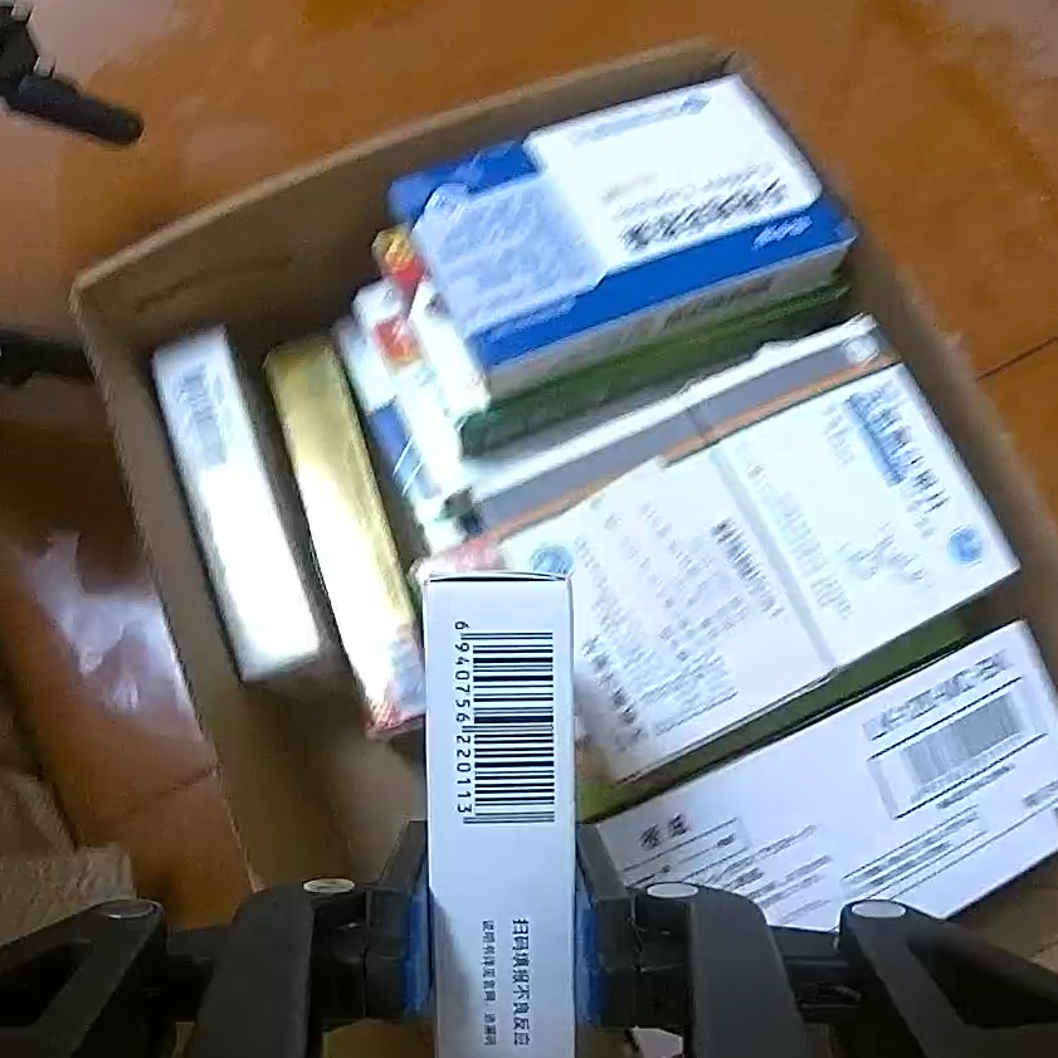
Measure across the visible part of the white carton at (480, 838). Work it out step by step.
Actual size ≈ 1.7 cm
Edge pixels: (428, 840), (574, 837)
Size in pixels = sqrt((574 - 428)^2 + (840 - 837)^2) = 146 px
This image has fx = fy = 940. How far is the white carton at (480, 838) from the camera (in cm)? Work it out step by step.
Distance from the camera = focal length * actual size / size in pixels = 940 * 1.7 / 146 = 10.9 cm
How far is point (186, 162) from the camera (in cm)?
32.7
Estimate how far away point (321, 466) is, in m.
0.254
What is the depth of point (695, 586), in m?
0.206
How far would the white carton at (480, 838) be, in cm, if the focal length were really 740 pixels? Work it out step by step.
Distance from the camera = focal length * actual size / size in pixels = 740 * 1.7 / 146 = 8.6 cm
